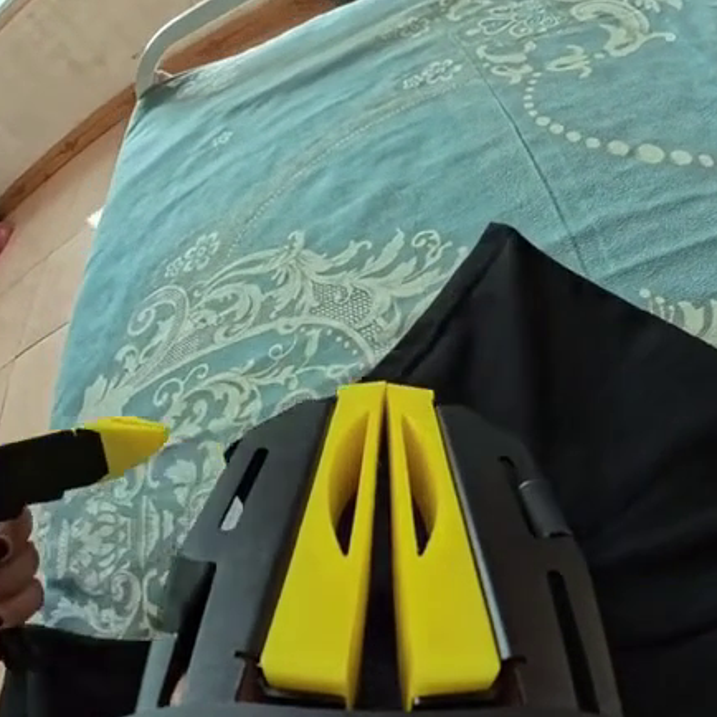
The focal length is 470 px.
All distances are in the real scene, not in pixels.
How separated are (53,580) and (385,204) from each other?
0.376 metres

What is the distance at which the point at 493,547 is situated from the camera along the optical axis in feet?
0.239

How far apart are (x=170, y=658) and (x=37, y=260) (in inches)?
112.47

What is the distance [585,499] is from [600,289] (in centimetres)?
11.2

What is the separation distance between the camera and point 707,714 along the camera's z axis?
0.106m

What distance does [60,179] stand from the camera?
9.129 feet

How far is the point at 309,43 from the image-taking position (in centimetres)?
52.1

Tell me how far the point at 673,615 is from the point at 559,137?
303 mm

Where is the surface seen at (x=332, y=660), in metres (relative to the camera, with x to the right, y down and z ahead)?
(-0.004, 0.042, 0.057)

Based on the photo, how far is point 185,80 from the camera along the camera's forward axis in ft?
1.966

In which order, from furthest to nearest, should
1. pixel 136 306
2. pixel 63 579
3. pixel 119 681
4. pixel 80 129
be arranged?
pixel 80 129 > pixel 136 306 > pixel 63 579 > pixel 119 681

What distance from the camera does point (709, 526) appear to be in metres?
0.147

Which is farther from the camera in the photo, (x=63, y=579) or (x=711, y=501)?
(x=63, y=579)

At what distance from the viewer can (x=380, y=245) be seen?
30.9 centimetres

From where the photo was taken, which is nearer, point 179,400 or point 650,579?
point 650,579

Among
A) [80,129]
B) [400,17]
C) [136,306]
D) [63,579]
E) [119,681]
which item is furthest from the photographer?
[80,129]

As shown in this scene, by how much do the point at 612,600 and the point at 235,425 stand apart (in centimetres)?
22.8

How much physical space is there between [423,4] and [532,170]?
1.160 feet

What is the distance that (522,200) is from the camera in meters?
0.282

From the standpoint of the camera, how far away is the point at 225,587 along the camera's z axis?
2.62 inches

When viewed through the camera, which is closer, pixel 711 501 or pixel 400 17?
pixel 711 501

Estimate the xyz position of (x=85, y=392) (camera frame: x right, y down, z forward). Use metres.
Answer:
(-0.238, 0.025, 0.365)

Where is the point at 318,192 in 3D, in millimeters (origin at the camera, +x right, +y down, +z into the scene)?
(-33, -134, 362)
